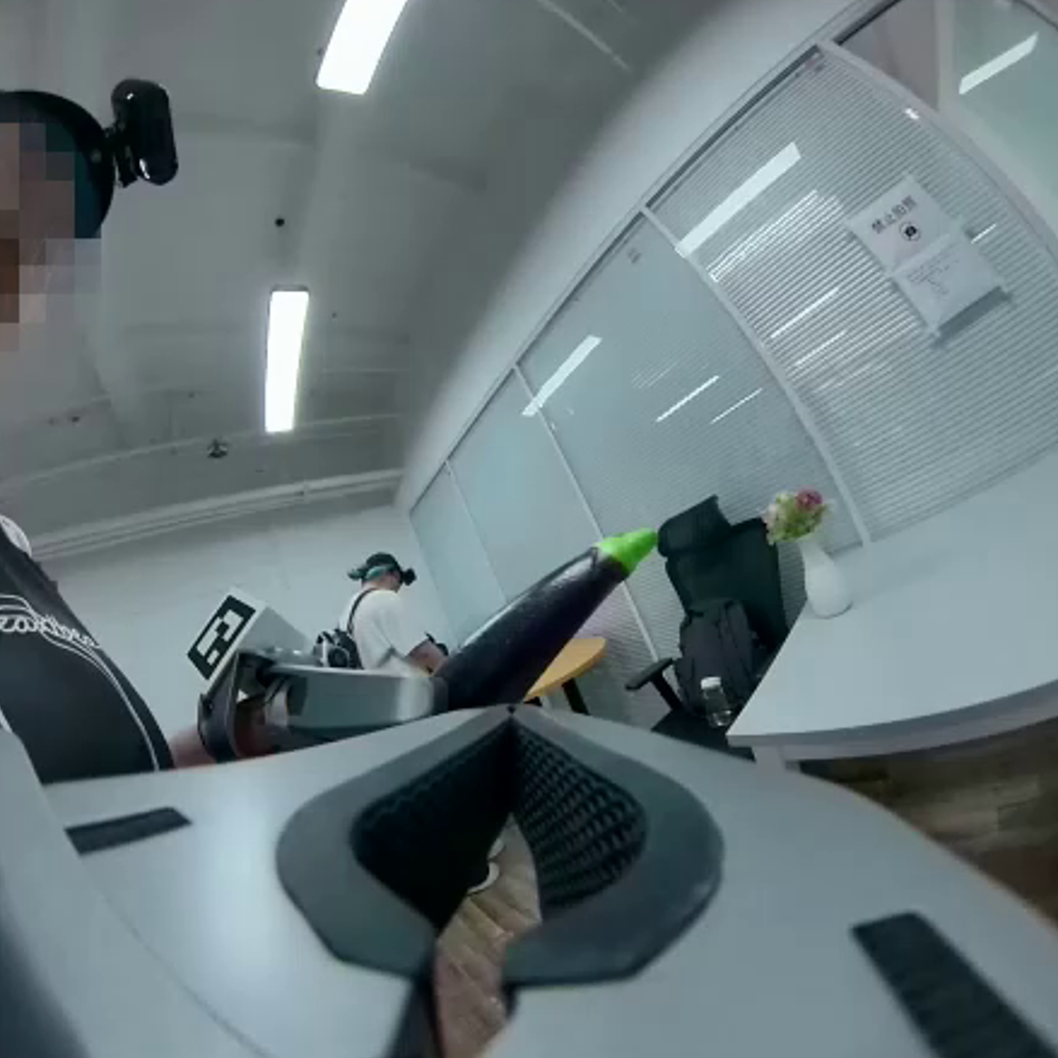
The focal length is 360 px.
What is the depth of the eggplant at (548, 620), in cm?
17.2
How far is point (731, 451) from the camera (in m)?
1.348
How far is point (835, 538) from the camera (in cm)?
109.7
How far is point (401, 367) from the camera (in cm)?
334.9
